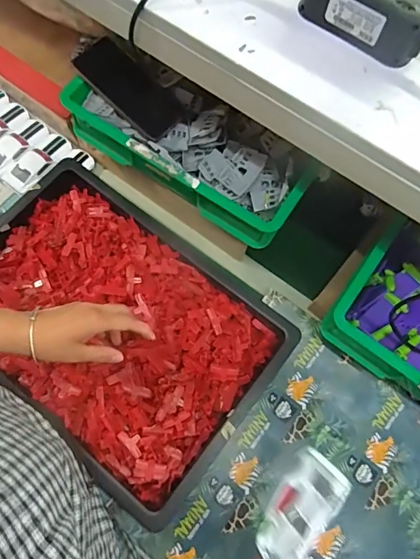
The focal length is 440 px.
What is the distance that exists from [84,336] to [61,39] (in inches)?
22.59

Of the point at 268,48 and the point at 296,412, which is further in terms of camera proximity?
the point at 296,412

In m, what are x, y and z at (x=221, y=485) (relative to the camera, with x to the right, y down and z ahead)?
(0.016, 0.292, 0.627)

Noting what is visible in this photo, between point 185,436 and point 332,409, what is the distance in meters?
0.23

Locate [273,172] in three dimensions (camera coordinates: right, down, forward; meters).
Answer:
(0.088, -0.151, 0.621)

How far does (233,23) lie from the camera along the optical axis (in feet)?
1.41

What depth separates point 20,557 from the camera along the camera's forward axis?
23.3 cm

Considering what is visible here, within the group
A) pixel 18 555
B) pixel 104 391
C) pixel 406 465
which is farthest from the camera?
pixel 406 465

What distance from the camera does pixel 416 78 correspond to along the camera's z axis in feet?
1.38

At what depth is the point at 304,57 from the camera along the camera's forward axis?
1.393 ft

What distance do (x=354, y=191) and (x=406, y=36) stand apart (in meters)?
0.56

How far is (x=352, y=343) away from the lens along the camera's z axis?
23.31 inches

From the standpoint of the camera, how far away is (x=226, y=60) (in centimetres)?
42.1

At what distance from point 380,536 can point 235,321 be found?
36.1 centimetres

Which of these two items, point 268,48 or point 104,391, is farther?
point 104,391

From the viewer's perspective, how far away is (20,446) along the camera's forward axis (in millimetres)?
335

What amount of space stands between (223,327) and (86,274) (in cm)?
21.6

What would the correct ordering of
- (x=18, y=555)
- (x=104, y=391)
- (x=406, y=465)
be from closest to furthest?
(x=18, y=555)
(x=104, y=391)
(x=406, y=465)

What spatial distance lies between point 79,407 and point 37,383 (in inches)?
2.62

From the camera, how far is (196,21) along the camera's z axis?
1.424 ft

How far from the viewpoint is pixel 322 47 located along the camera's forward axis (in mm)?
428

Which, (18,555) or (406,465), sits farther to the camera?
(406,465)

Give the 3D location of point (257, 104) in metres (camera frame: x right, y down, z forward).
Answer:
(0.048, -0.177, 0.444)
